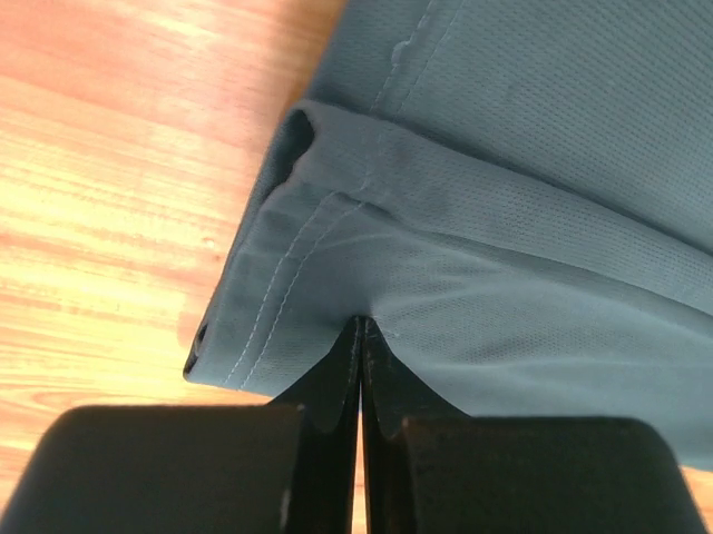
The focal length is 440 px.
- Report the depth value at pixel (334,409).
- About 7.3 cm.
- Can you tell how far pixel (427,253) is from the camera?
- About 12.3 cm.
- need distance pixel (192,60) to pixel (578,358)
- About 16.1 cm.
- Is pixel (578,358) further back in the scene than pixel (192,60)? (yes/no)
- Yes.
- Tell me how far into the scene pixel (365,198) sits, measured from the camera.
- About 10.9 cm.
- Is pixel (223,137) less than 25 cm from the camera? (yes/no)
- Yes.
